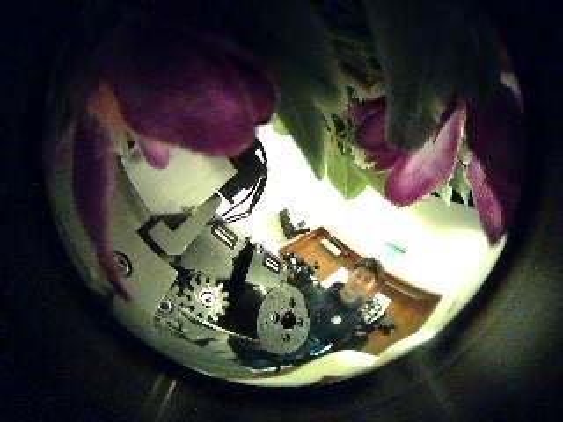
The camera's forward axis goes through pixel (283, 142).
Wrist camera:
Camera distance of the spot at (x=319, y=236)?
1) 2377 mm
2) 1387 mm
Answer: 2) 1387 mm
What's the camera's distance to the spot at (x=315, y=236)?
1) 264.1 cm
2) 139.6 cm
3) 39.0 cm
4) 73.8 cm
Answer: 2) 139.6 cm
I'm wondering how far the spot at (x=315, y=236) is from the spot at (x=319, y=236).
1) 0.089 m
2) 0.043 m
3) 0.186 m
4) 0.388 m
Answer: 2) 0.043 m
